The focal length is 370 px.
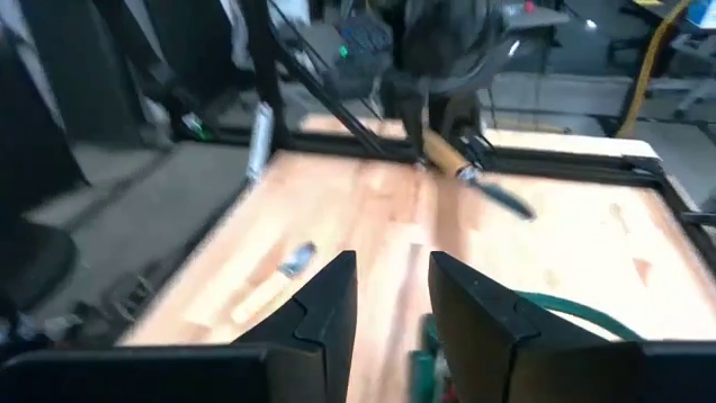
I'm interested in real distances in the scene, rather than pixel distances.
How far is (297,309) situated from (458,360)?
0.130ft

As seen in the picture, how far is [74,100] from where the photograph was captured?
2333 millimetres

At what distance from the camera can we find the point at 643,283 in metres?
0.477

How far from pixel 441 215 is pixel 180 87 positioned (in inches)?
24.60

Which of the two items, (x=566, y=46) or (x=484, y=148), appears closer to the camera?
(x=484, y=148)

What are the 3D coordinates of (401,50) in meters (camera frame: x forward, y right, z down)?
(0.308, 0.037, -0.129)

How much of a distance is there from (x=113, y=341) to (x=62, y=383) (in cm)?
52.0

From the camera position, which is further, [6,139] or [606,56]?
[606,56]

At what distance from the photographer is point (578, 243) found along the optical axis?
54.2cm

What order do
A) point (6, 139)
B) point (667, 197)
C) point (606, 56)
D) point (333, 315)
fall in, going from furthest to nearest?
point (606, 56) → point (6, 139) → point (667, 197) → point (333, 315)

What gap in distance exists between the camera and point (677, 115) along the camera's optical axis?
271.0 centimetres

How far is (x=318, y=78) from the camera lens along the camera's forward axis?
713mm

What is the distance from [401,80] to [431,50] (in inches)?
1.42

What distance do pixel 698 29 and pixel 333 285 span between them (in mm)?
2424

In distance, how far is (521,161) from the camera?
71.1 centimetres

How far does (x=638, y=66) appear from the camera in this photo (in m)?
2.006

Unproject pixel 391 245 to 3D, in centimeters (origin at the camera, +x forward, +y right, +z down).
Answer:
(56.1, 5.1, 6.8)

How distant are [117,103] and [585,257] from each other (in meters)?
2.767

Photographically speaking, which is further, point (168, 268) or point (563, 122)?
point (563, 122)

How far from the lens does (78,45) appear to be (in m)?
2.151

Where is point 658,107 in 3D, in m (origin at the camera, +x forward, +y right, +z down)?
(2.827, 2.383, -0.747)

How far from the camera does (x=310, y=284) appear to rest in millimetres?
81

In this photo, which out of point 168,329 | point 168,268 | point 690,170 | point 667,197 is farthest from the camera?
point 690,170
